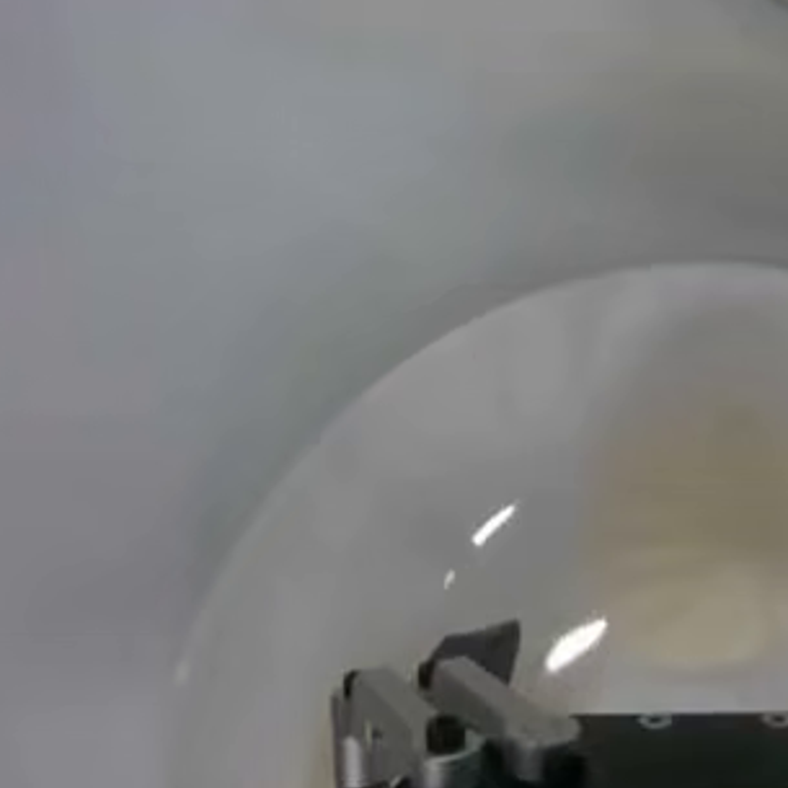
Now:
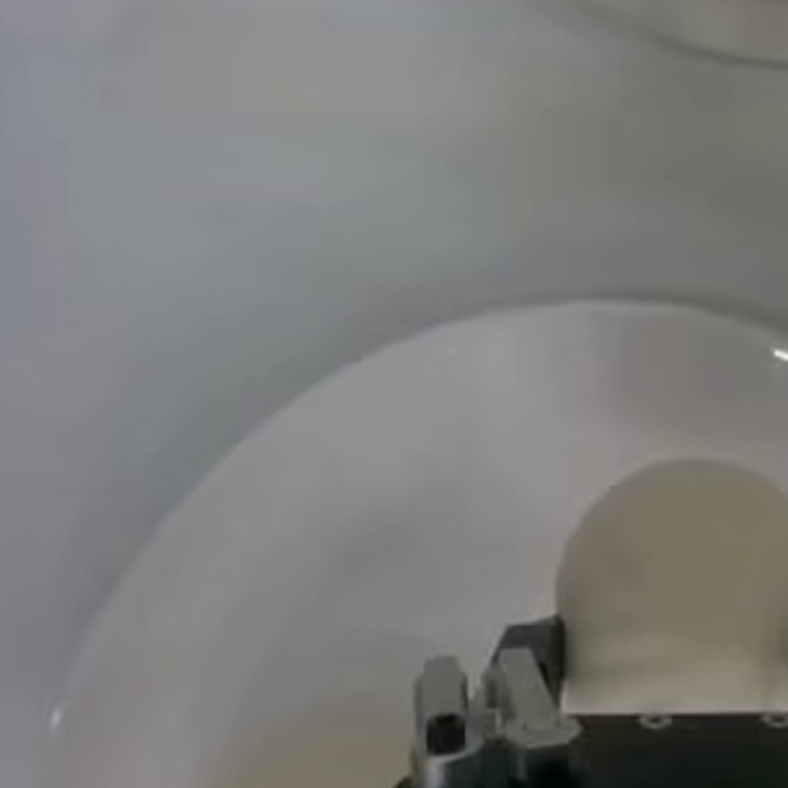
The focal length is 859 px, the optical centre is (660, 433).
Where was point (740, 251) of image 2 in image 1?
out of view
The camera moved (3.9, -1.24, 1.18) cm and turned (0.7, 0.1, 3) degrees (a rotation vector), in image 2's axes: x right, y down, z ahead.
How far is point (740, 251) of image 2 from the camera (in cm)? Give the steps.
Same point in image 1: out of view, so can't triangulate
Estimated depth ≈ 28.4 cm
